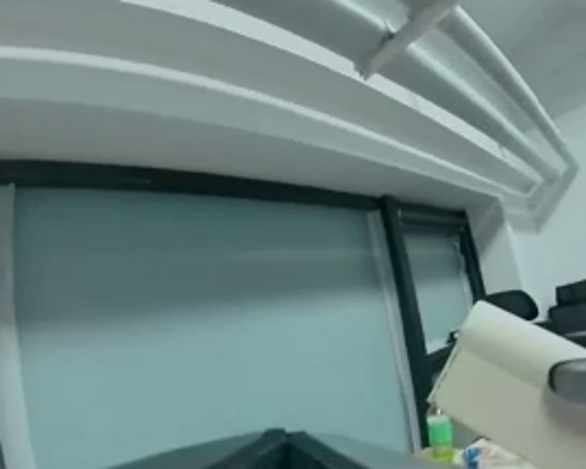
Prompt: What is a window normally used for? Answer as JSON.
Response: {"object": "window", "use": "letting in light and air"}

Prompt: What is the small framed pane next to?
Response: The small framed pane is next to the large frosted pane.

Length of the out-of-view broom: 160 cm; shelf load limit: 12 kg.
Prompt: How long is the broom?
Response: The broom is 160 cm long.

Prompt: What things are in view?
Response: In view are a dark-framed window with frosted panes, pipes near the ceiling, a cream-coloured panel-like object, a bottle with a green label and some dark objects at the right.

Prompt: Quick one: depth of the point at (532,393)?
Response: Approx. 18.4 cm

